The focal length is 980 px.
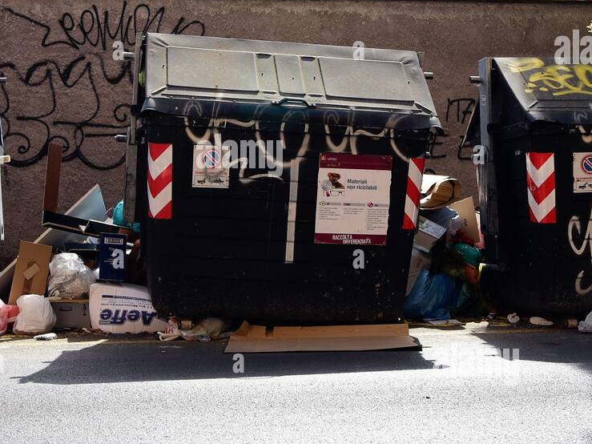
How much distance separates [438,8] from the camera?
32.8 ft

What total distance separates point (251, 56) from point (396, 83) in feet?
3.37

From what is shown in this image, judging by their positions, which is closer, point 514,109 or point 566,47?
point 514,109

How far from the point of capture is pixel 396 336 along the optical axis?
6.38 metres

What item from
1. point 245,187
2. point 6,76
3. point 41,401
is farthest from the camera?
point 6,76

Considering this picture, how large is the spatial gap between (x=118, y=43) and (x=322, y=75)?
11.8 feet

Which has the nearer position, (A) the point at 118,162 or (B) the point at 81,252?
(B) the point at 81,252

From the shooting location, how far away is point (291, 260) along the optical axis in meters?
6.38

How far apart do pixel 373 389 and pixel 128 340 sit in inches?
86.3

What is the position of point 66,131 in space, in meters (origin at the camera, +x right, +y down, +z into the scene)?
(-2.30, -0.91, 9.66)

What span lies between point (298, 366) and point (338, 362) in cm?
27

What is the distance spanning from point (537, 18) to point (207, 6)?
3379 millimetres

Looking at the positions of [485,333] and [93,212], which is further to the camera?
[93,212]

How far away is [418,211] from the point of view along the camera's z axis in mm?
6728

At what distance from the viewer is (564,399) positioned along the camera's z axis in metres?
4.75

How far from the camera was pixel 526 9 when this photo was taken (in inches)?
398

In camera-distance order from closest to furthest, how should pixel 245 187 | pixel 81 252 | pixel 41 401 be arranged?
pixel 41 401 < pixel 245 187 < pixel 81 252

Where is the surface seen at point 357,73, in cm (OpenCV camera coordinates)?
(43, -104, 682)

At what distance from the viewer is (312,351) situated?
20.2ft

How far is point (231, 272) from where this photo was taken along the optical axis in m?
6.33

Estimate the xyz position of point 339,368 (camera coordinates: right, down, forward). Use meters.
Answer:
(0.24, 0.83, 5.61)

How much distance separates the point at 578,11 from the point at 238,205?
5.45 m

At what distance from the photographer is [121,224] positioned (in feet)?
25.6
